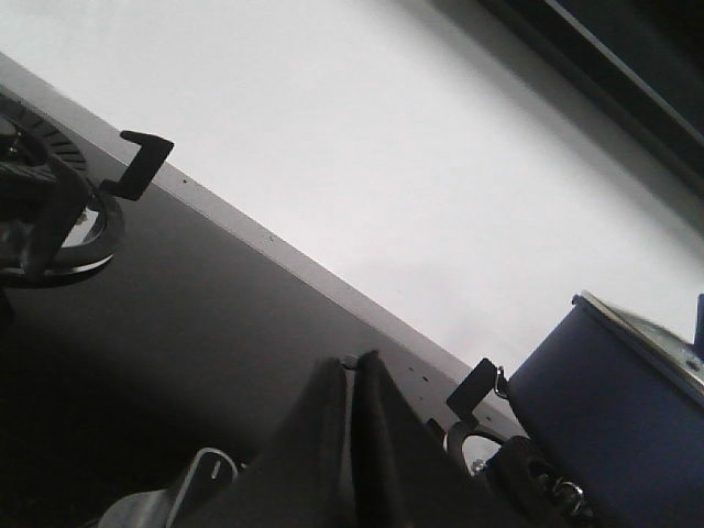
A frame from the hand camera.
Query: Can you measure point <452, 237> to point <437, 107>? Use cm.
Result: ~14 cm
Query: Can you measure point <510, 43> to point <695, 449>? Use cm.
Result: ~39 cm
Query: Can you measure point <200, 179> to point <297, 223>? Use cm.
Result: ~11 cm
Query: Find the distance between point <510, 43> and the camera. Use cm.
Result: ~53 cm
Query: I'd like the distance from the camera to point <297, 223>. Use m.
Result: ~0.56 m
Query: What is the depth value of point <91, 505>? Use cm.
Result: ~18 cm
